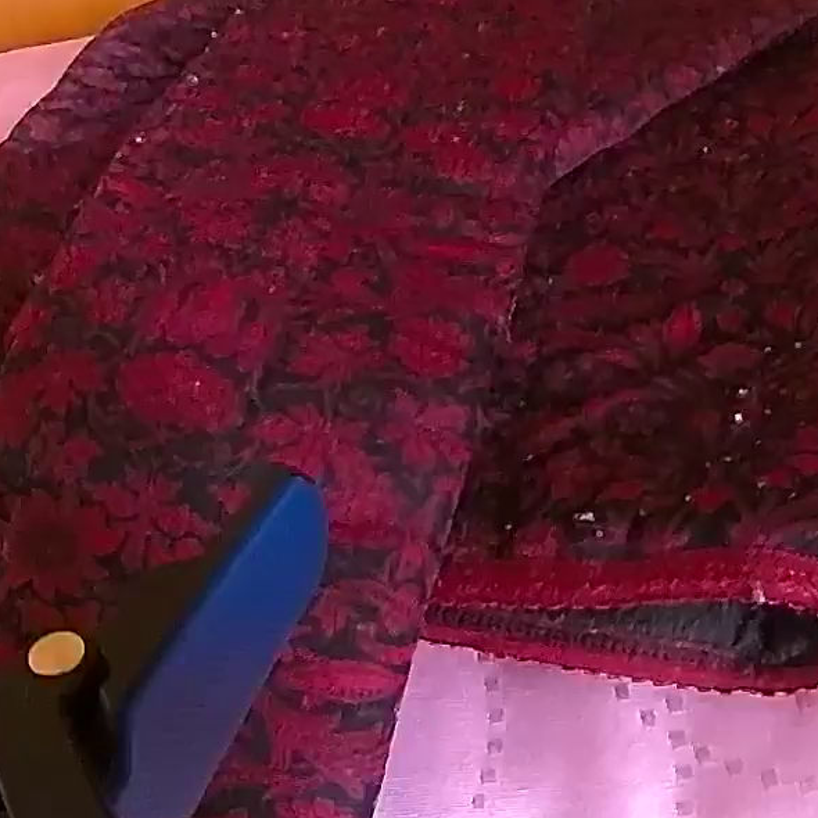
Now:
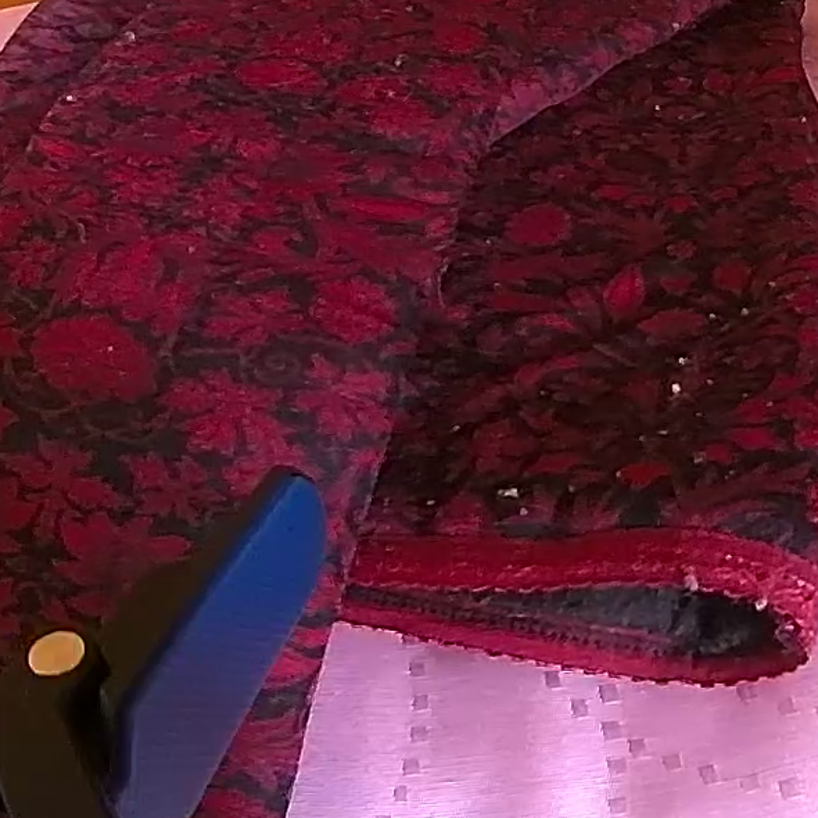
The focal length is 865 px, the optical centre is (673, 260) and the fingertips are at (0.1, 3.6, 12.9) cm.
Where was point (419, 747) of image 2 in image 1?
[495, 758]
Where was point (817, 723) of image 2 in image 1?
out of view
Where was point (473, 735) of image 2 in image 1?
[546, 745]
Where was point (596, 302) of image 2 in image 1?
[656, 338]
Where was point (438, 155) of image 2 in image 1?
[503, 199]
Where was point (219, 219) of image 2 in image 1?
[296, 261]
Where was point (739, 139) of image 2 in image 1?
[784, 180]
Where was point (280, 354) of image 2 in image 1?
[363, 389]
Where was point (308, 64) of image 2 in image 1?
[371, 110]
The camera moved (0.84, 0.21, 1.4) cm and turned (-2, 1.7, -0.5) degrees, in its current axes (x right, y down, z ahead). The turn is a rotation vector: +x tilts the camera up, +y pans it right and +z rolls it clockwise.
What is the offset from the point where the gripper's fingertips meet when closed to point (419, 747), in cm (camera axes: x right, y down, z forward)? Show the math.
Same point in image 1: (495, 758)
Lens distortion: too large to triangulate
Depth ≈ 16.0 cm
Right of the camera ≈ -5.5 cm
Down from the camera ≈ 10.6 cm
Offset = (right, down, depth) − fingertips = (-5.5, 10.6, 16.0) − (0.1, 3.6, 12.9) = (-5.6, 7.0, 3.1) cm
Between the fingers? no
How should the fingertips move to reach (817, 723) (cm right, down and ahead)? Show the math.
Same point in image 1: out of view, so can't triangulate
Depth ≈ 17.3 cm
Right of the camera ≈ 3.2 cm
Down from the camera ≈ 10.4 cm
Offset = (right, down, depth) − fingertips = (3.2, 10.4, 17.3) − (0.1, 3.6, 12.9) = (3.1, 6.8, 4.4) cm
Between the fingers? no
